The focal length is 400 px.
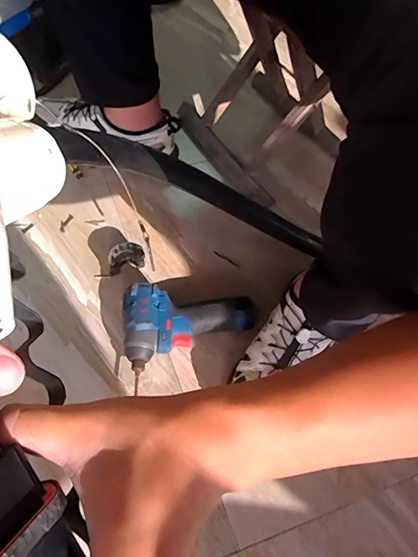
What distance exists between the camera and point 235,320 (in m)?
0.59

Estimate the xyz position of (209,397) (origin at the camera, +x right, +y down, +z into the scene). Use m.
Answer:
(0.000, 0.061, 0.204)

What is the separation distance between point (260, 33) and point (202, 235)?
332 millimetres

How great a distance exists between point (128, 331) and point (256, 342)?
17.7 centimetres

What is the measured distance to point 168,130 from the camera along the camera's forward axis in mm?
695

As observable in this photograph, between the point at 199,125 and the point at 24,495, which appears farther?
the point at 199,125

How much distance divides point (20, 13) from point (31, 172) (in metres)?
0.65

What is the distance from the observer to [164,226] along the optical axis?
69.6 cm

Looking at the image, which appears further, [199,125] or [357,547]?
[199,125]

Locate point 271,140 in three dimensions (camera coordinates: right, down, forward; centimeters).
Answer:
(10.2, -23.1, 72.2)

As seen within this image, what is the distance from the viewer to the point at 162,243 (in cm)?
67.7

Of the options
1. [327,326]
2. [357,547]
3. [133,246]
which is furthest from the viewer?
[133,246]

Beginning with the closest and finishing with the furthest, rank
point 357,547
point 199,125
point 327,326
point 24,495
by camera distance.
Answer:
point 24,495 → point 327,326 → point 357,547 → point 199,125

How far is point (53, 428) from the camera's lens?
6.49 inches

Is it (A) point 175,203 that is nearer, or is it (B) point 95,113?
(B) point 95,113

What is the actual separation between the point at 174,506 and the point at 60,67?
93.0 centimetres

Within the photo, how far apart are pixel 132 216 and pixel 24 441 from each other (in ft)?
1.89

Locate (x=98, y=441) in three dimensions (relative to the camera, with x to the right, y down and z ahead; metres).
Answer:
(-0.048, 0.071, 0.167)

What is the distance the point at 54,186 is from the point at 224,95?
0.57 metres

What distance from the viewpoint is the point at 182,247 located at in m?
0.69

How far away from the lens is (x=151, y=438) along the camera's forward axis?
0.569 ft

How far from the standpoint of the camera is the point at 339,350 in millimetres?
266

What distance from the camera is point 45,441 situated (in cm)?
16.2
